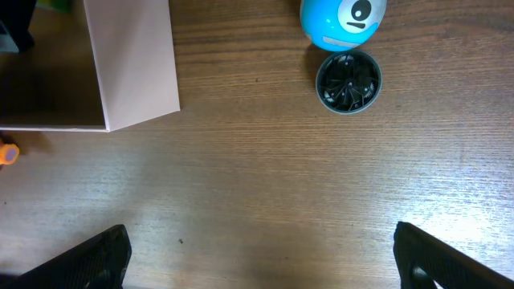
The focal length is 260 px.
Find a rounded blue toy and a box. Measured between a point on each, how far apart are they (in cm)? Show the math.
Rounded blue toy: pixel (340, 21), depth: about 17.3 cm
Box: pixel (90, 83), depth: about 29.6 cm
Difference in the image plane: about 24.5 cm
Depth difference = 29.6 - 17.3 = 12.3 cm
Distance = sqrt(difference in the image plane^2 + depth difference^2) = sqrt(24.5^2 + 12.3^2) = 27.4 cm
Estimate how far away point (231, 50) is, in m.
0.252
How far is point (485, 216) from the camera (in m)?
0.242
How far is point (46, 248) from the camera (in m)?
0.397
